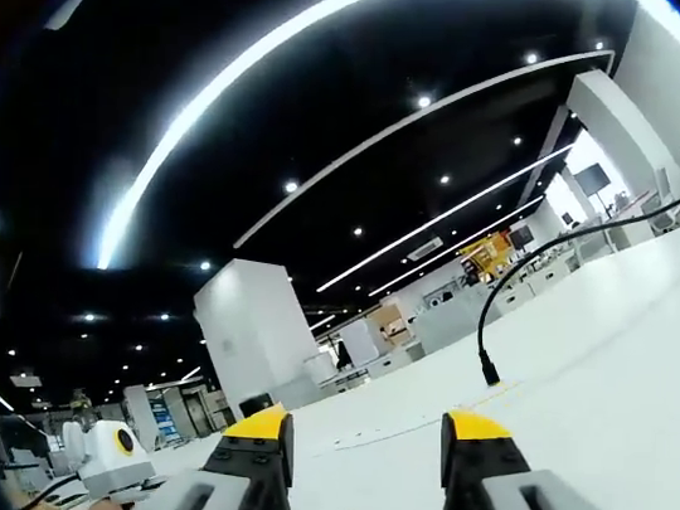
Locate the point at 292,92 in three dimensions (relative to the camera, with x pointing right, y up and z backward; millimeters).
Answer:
(-449, 1460, -2035)

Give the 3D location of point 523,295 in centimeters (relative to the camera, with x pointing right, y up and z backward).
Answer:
(148.1, -29.3, -177.1)

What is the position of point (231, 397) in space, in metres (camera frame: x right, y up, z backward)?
(-1.414, -1.720, -2.784)

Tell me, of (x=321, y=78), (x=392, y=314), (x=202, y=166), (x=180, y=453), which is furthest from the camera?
(x=392, y=314)

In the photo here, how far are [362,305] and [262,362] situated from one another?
313.6cm

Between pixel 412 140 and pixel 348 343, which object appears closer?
pixel 348 343

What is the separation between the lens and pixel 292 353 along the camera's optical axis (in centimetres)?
303.1

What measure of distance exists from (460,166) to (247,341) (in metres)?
4.066

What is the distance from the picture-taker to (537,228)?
491.6 cm

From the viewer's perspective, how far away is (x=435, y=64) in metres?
2.089

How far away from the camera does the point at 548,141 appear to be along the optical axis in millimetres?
3753

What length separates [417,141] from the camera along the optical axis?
10.449 feet

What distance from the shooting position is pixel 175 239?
2.866 meters

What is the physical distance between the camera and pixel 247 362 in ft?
9.007

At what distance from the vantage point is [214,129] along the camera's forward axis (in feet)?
6.595

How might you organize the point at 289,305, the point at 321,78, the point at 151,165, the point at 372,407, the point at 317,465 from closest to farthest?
1. the point at 317,465
2. the point at 372,407
3. the point at 151,165
4. the point at 321,78
5. the point at 289,305

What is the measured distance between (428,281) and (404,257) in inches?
29.10

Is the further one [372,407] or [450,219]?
[450,219]

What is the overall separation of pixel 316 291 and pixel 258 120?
3.744 m

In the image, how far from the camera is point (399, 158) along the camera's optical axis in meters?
3.378

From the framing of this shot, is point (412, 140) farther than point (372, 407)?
Yes

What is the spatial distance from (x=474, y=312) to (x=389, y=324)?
186.2cm

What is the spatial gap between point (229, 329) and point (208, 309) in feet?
1.649
